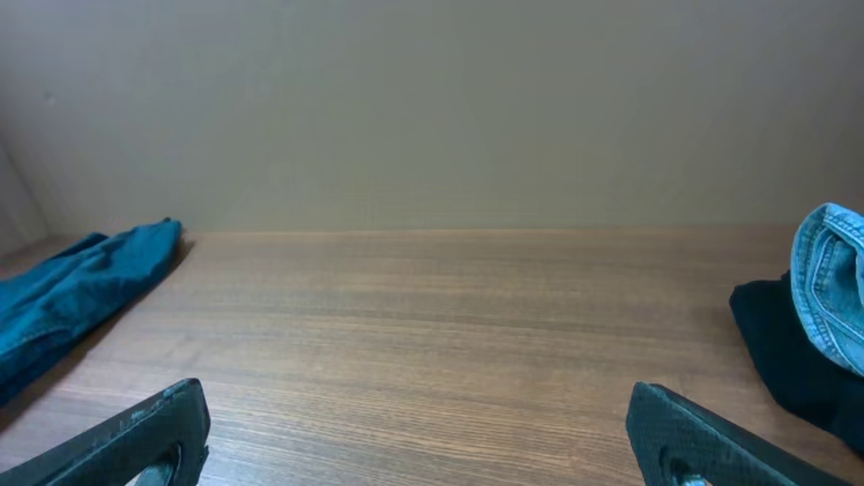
Question: How far away from the fingertips is the jeans at x=829, y=236 in cm?
Answer: 32.4 cm.

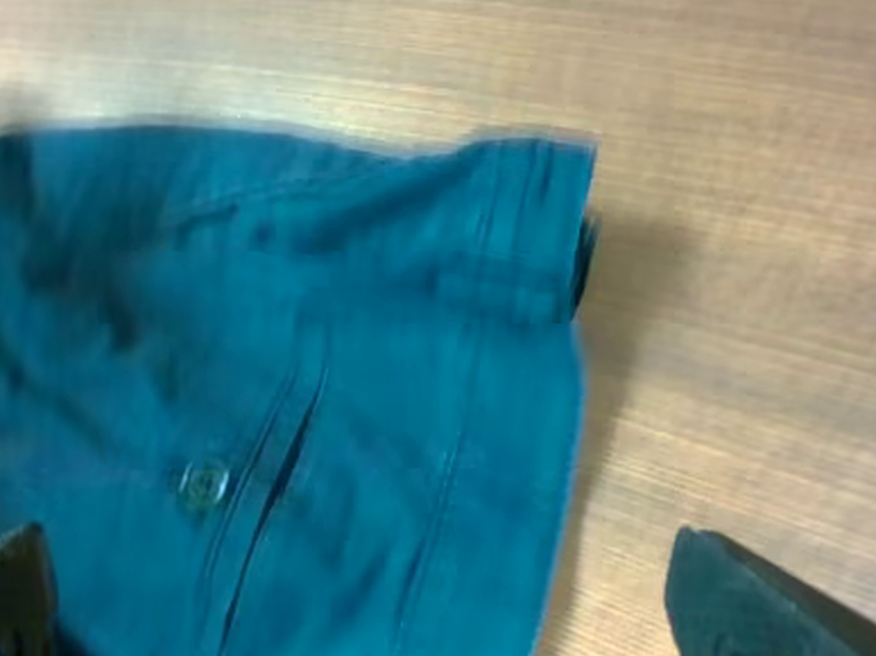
Question: How far away from the fingertips is the button at x=207, y=478 in cm?
Answer: 18.2 cm.

